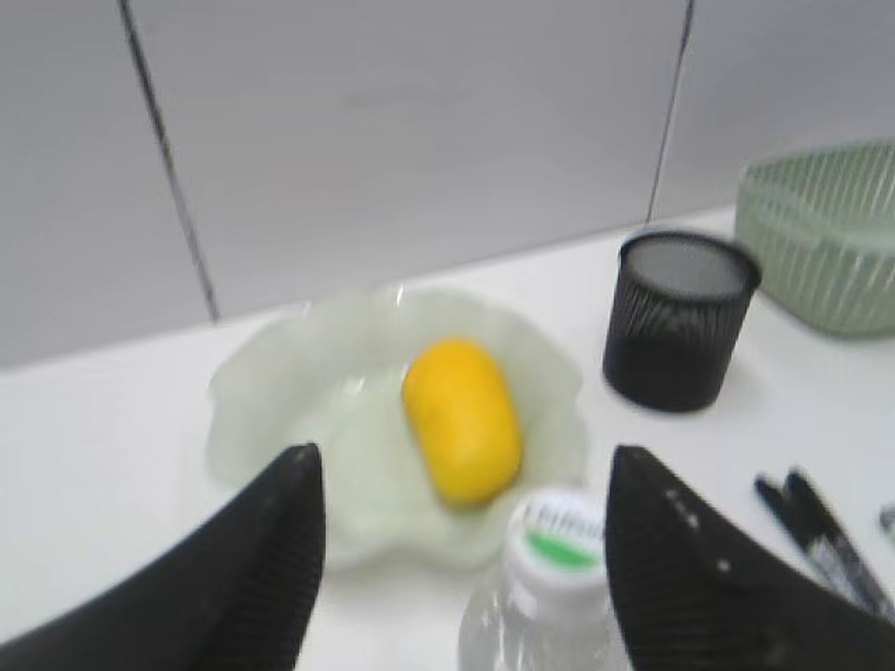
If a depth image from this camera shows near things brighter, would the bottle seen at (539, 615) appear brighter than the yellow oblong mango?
yes
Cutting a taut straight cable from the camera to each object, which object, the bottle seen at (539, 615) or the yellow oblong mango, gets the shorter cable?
the bottle
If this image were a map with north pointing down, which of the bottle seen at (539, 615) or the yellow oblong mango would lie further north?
the bottle
